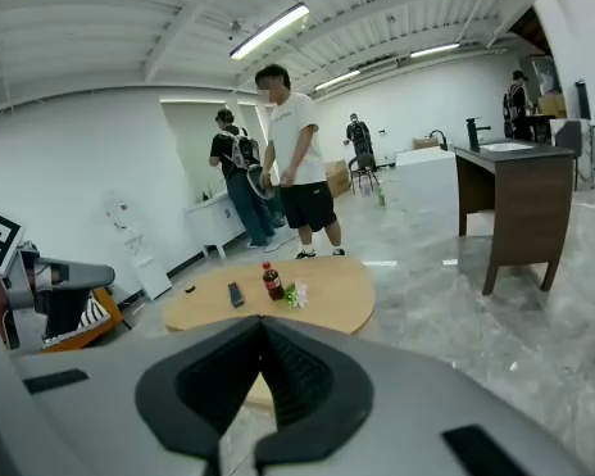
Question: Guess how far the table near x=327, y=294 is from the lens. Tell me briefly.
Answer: Close to 0.71m.

